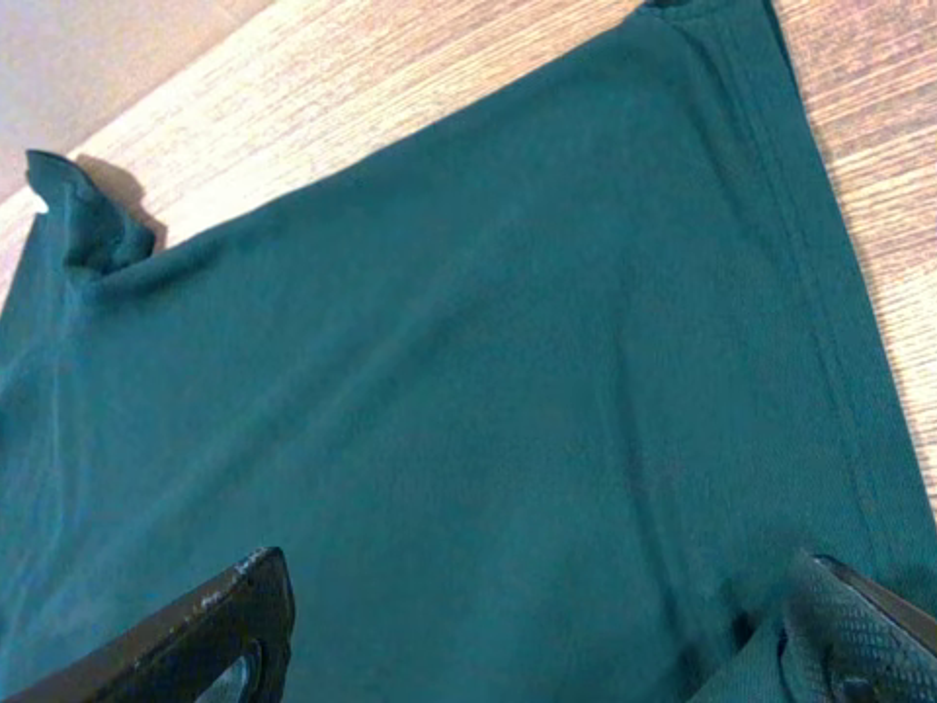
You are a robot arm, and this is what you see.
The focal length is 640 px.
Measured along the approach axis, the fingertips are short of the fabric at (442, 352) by 17.6 cm.
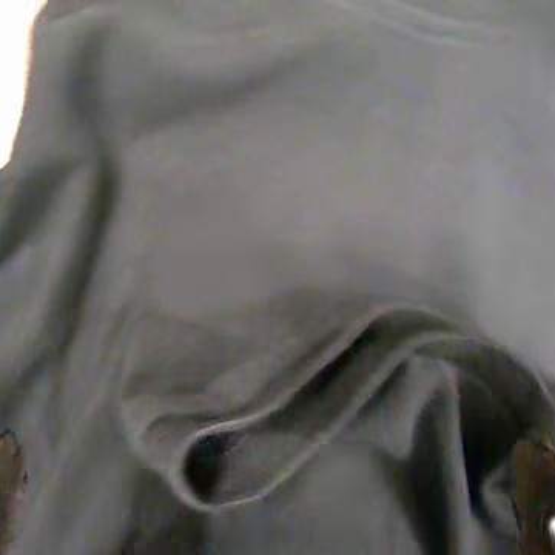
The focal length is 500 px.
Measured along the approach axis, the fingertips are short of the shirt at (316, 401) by 5.3 cm.
